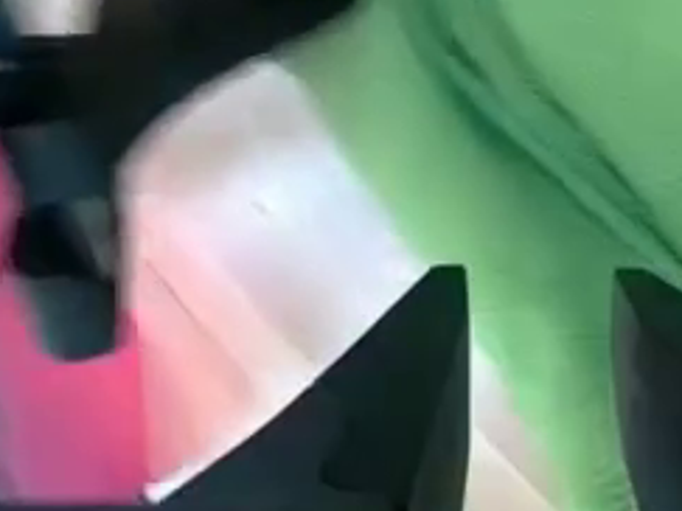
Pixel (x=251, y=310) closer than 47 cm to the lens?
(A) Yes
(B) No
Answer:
(A)
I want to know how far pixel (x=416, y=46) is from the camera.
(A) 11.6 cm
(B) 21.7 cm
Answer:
(B)
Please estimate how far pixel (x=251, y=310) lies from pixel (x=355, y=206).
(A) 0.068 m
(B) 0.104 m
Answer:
(B)
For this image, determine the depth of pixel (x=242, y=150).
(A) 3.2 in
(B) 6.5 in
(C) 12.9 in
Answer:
(C)
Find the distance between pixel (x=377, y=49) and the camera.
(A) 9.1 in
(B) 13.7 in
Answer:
(A)
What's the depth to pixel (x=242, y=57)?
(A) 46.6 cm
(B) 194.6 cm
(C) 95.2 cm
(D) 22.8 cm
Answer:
(D)
